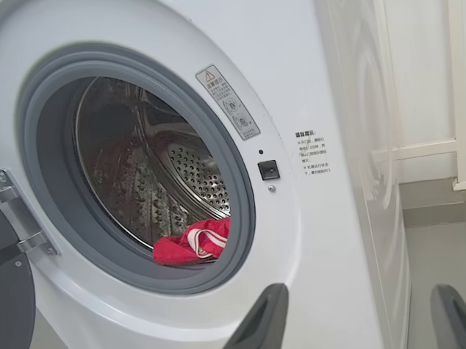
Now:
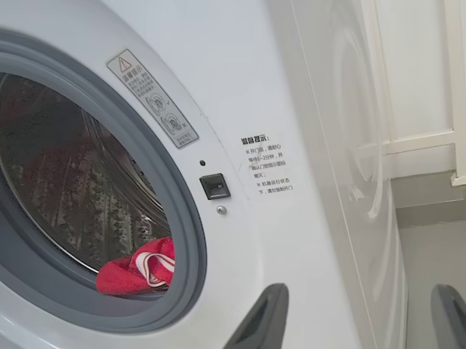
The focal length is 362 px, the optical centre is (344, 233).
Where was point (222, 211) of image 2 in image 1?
[272, 190]
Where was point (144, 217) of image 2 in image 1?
[179, 207]
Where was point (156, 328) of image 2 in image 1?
[205, 289]
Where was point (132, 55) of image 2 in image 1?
[216, 69]
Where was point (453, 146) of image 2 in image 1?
[454, 154]
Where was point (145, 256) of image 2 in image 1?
[196, 231]
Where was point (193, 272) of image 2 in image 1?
[243, 240]
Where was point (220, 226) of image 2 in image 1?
[269, 202]
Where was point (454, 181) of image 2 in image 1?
[455, 186]
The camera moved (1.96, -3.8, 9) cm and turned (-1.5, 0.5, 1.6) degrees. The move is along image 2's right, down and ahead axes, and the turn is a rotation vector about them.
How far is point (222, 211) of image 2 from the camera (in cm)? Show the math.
In image 1: (272, 190)
Lens distortion: small
With the camera's turn undone = (272, 190) rotated by (1.5, -0.5, -1.6) degrees = (267, 182)
Disparity in x = 267 - 222 = 45 px
Pixels from centre = 267 - 344 = -77 px
Depth = (focal length * move right - pixels from centre * move ahead) / disparity = (362 * 1.96 - (-77) * 9) / 45 = (709.52 - (-693)) / 45 = 1402.52 / 45 = 31.2 cm
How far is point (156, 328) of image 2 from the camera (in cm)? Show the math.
In image 1: (205, 289)
Lens distortion: small
With the camera's turn undone = (205, 289) rotated by (1.5, -0.5, -1.6) degrees = (203, 283)
Disparity in x = 203 - 156 = 47 px
Pixels from centre = 203 - 344 = -141 px
Depth = (focal length * move right - pixels from centre * move ahead) / disparity = (362 * 1.96 - (-141) * 9) / 47 = (709.52 - (-1269)) / 47 = 1978.52 / 47 = 42.1 cm
